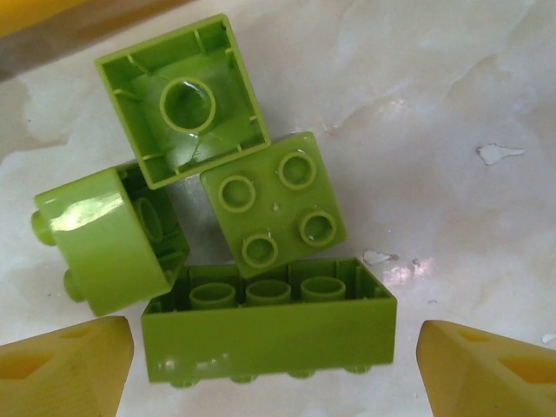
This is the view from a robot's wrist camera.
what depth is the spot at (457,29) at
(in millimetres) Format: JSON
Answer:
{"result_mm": 104}
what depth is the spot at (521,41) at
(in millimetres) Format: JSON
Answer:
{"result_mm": 106}
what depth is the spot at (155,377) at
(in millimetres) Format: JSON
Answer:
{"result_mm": 85}
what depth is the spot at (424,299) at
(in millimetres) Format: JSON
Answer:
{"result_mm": 122}
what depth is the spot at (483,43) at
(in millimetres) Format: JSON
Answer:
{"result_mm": 105}
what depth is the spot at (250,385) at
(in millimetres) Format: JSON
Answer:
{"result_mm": 123}
